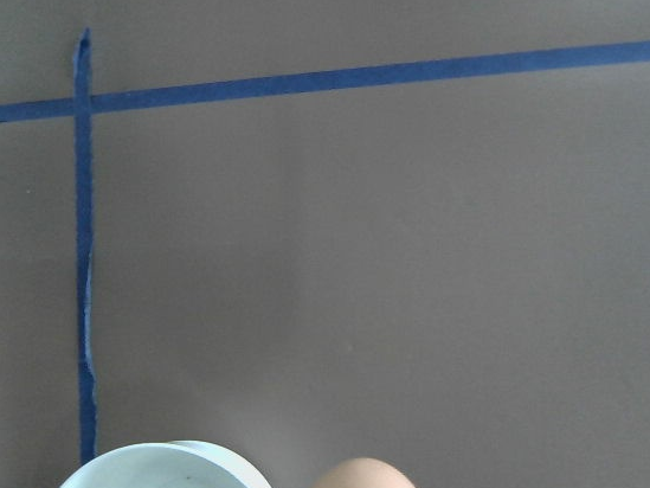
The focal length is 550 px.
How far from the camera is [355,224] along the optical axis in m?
0.28

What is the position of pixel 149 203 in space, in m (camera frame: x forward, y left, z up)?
(0.297, 0.095, 0.022)

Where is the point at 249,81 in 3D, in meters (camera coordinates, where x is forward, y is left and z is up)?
(0.294, 0.040, 0.086)

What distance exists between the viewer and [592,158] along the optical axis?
0.27m

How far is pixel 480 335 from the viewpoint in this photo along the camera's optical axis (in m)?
0.28

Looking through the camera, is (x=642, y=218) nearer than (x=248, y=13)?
Yes

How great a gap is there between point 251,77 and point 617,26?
18.5cm

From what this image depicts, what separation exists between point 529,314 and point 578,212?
55 mm

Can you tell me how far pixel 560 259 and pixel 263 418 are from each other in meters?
0.17

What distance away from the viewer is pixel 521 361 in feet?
0.89

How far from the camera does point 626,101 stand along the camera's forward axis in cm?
27.2

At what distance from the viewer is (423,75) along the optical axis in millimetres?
284

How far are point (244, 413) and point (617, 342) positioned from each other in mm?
190

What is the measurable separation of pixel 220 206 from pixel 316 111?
71 millimetres

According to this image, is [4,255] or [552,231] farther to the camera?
[4,255]

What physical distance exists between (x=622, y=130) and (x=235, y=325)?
8.53 inches

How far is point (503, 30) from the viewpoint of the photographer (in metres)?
0.28

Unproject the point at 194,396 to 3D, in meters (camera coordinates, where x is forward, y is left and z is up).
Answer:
(0.288, 0.069, -0.080)

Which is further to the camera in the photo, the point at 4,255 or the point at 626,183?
the point at 4,255

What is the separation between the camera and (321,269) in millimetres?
286

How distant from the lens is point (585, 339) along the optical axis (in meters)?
0.27
